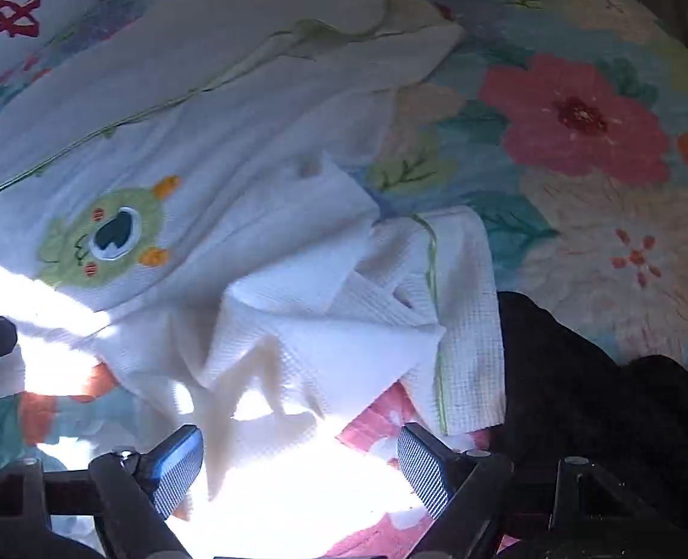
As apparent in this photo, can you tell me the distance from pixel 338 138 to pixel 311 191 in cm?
5.5

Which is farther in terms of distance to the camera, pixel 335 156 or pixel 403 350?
pixel 335 156

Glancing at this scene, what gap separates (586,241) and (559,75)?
185mm

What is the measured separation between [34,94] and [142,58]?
204 mm

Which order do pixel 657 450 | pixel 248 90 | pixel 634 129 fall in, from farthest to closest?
pixel 248 90
pixel 634 129
pixel 657 450

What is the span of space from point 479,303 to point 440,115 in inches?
7.23

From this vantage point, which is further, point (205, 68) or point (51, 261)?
point (205, 68)

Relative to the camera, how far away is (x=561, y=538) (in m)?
0.056

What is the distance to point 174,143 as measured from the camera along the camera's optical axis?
14.25 inches

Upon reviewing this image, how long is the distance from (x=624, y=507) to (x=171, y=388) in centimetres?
22.1

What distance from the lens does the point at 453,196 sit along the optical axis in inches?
11.06

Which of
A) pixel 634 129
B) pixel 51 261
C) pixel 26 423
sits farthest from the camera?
pixel 51 261

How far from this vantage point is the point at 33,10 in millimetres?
575

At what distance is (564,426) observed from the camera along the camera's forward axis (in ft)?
0.573

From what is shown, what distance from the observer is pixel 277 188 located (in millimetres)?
297

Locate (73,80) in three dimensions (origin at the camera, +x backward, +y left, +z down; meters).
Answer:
(-0.488, 0.356, -0.286)

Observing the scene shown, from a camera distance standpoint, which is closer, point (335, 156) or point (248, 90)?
point (335, 156)

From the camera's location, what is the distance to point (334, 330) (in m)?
0.181

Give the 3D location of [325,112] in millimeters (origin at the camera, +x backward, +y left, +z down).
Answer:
(-329, 12, -128)

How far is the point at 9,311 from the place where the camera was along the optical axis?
31.1 centimetres

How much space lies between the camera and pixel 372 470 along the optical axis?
0.194 metres

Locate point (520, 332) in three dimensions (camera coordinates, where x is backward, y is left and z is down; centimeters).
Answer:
(-20.7, -8.7, 2.4)

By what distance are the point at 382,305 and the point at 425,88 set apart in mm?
229
